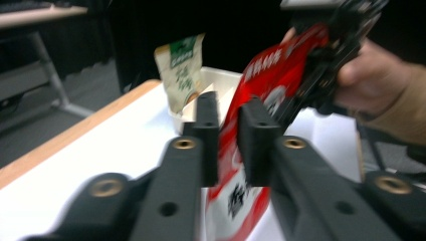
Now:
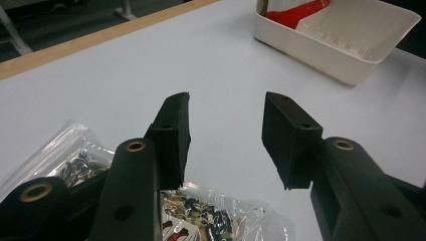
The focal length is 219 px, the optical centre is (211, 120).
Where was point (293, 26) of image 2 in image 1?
hidden
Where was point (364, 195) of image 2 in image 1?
on the gripper
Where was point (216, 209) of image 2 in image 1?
out of view
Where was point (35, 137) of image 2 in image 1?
out of view
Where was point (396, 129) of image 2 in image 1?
hidden
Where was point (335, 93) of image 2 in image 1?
hidden
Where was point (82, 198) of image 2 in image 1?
on the gripper
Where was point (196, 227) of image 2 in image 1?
out of view
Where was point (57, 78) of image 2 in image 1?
out of view
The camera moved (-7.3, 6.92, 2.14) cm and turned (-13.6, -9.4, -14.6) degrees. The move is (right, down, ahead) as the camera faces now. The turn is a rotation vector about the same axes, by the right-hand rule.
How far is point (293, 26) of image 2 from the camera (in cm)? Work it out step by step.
Same point in image 1: hidden, so can't triangulate
Depth ≈ 40.1 cm
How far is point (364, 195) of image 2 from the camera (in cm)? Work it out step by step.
Same point in image 1: it moves with the camera, so can't triangulate
Depth ≈ 5.4 cm
